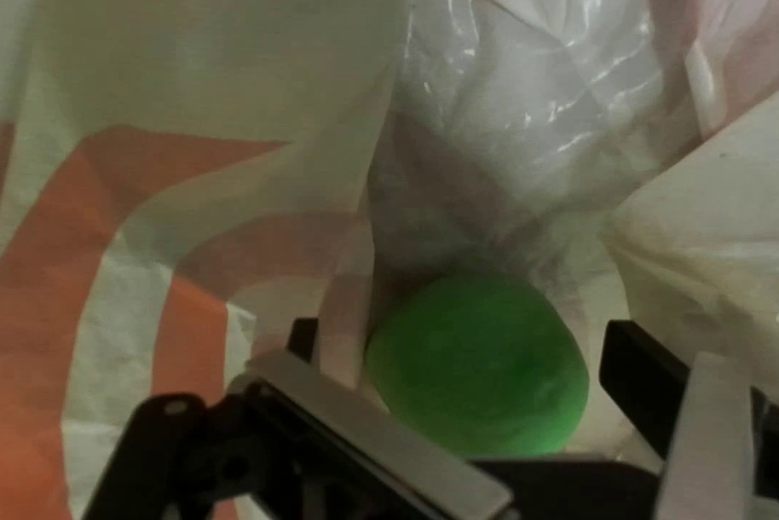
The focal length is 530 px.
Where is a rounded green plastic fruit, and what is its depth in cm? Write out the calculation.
Location: (477, 370)
Endpoints: (366, 366), (585, 366)
Size in pixels = 585 - 366 = 219 px
True size ≈ 7.5 cm
Distance from the camera = focal length · true size / size in pixels = 530 · 7.5 / 219 = 18.2 cm
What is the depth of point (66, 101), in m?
0.155
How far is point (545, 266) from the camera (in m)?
0.215
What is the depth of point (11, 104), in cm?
15.1
